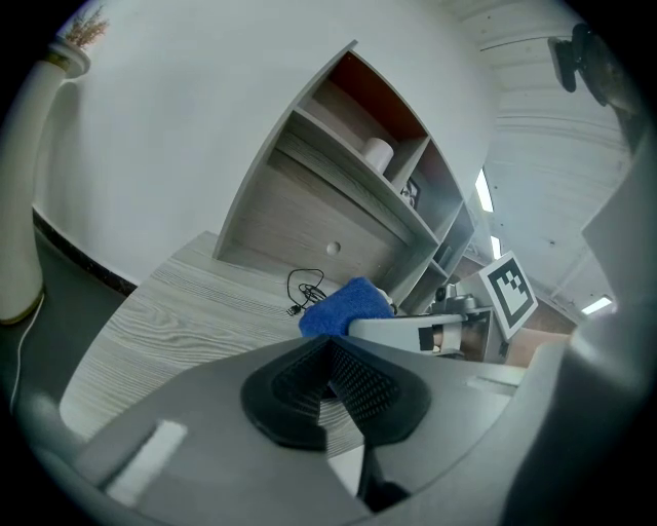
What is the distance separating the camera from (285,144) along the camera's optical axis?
337 millimetres

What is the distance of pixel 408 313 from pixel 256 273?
78.9 cm

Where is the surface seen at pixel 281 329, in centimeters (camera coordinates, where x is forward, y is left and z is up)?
(23.1, 7.8, -11.2)

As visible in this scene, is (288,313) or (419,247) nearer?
(288,313)

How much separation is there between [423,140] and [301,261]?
1.744 feet

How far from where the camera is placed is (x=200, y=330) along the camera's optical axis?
14.7cm

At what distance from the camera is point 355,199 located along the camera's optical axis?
468 mm

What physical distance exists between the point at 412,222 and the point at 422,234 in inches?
3.72

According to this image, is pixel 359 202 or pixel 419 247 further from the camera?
pixel 419 247

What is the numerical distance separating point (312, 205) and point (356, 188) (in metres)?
0.147

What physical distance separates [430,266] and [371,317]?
68.0 centimetres

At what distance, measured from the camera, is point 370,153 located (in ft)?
1.126

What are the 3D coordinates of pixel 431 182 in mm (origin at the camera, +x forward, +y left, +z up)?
(536, -422, 323)

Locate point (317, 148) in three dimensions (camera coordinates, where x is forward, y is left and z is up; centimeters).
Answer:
(35.3, 3.2, 29.2)

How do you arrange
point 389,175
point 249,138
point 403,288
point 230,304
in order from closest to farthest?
point 230,304
point 249,138
point 389,175
point 403,288

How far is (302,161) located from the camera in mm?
372

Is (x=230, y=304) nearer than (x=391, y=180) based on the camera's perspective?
Yes

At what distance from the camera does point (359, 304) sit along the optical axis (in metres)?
0.156

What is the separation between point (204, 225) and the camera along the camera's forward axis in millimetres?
372

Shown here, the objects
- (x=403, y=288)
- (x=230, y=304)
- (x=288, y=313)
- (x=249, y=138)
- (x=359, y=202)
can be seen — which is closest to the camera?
(x=230, y=304)

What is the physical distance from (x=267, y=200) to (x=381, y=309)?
0.396 metres

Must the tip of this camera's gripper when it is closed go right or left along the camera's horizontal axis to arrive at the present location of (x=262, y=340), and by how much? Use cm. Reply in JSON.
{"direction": "left", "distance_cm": 10.2}

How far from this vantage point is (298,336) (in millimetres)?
235

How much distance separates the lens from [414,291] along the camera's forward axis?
798 millimetres

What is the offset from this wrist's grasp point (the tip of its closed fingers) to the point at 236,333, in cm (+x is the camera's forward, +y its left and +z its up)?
(6.7, 13.2, -4.5)

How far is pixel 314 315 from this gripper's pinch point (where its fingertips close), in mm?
45

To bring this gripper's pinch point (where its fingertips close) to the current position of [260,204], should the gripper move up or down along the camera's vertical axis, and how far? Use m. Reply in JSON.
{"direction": "up", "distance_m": 0.206}
